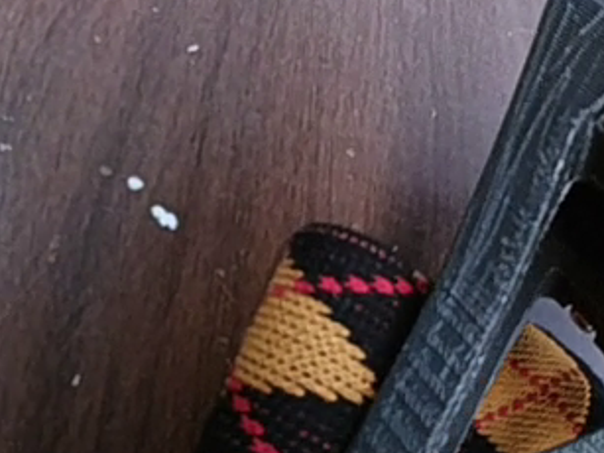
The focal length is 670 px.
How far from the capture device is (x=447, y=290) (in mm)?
84

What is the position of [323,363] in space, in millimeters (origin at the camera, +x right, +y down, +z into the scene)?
(3, 18, 87)

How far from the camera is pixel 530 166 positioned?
8.2 centimetres

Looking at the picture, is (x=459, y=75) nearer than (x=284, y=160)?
No

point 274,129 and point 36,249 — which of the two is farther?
point 274,129

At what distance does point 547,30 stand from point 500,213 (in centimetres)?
2.6

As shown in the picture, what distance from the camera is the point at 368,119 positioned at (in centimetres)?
13.8

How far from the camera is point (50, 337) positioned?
8.9cm

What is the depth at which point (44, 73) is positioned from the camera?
0.319ft

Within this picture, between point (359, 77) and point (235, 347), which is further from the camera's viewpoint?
point (359, 77)

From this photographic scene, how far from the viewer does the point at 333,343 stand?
88 millimetres

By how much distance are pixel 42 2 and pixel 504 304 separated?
0.083m

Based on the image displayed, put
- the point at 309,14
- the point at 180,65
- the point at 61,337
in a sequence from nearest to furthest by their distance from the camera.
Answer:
the point at 61,337
the point at 180,65
the point at 309,14

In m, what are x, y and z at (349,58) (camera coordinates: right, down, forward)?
(0.010, -0.035, 0.138)

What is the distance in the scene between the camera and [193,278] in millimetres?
105

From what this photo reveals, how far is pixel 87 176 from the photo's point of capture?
0.098 m

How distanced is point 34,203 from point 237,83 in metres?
0.044

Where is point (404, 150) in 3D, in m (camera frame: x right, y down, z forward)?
(0.022, -0.016, 0.142)

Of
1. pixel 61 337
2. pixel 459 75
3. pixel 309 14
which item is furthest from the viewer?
pixel 459 75

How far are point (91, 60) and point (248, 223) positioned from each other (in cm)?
3.8

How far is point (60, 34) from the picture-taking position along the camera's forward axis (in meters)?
0.100

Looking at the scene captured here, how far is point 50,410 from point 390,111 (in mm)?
93
